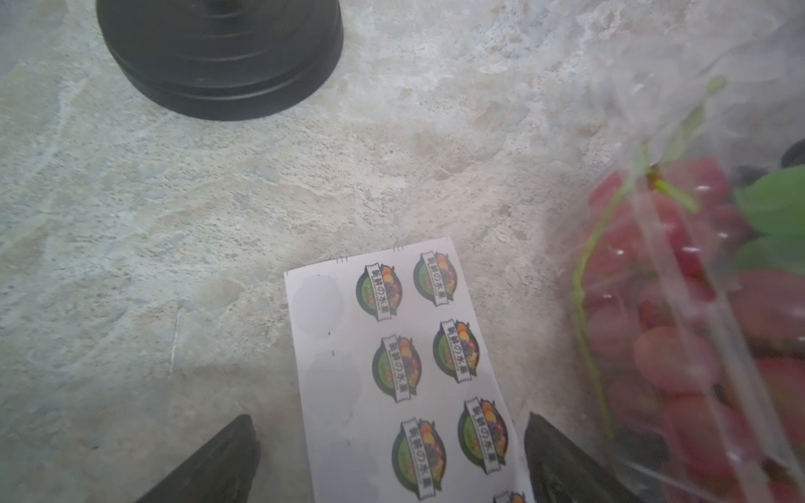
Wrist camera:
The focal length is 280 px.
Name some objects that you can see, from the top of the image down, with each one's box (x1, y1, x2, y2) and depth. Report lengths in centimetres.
1. round black base: [97, 0, 343, 120], 13.2 cm
2. white sticker sheet: [286, 238, 534, 503], 10.4 cm

